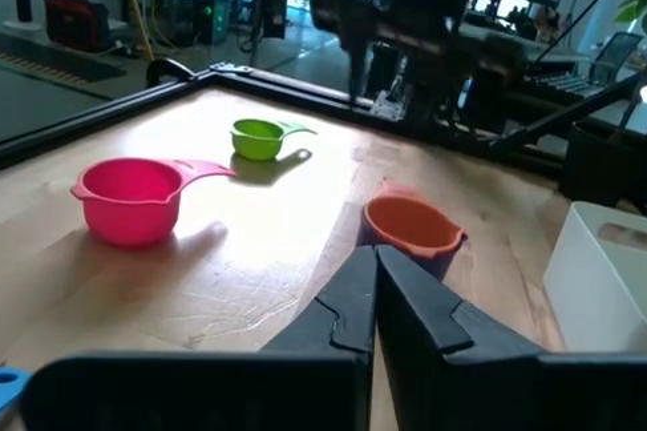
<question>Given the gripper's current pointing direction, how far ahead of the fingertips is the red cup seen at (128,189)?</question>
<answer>24.5 centimetres.</answer>
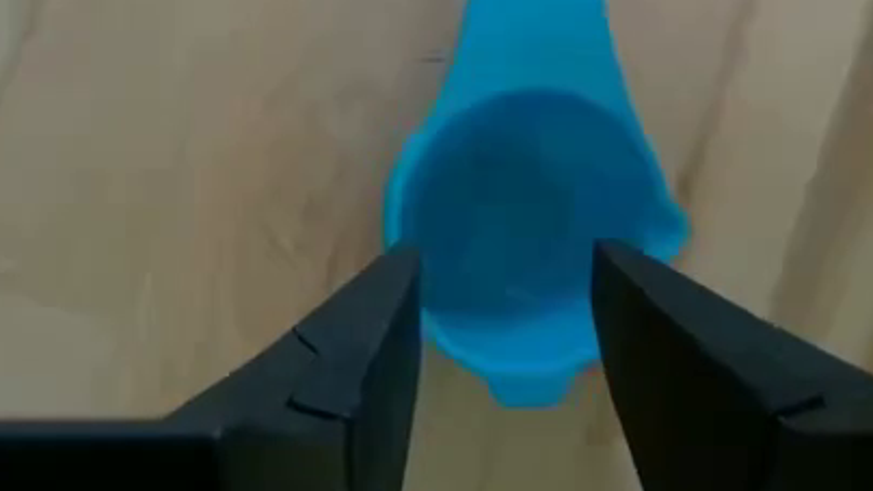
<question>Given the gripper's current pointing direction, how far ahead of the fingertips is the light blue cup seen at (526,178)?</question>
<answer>6.5 centimetres.</answer>
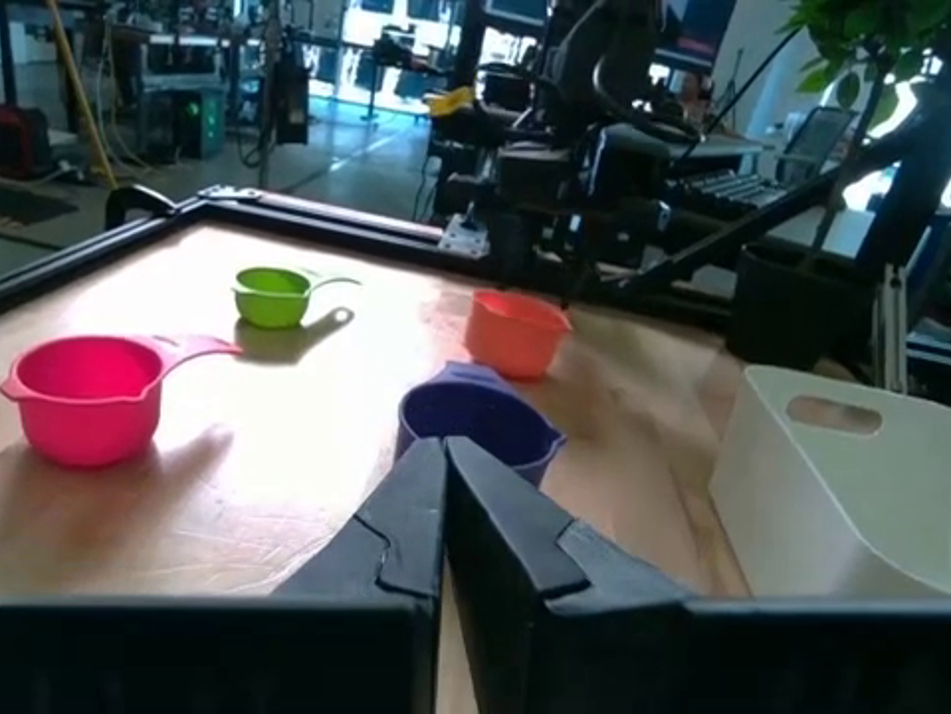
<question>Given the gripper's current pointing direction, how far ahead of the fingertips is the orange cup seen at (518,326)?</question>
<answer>40.0 centimetres.</answer>
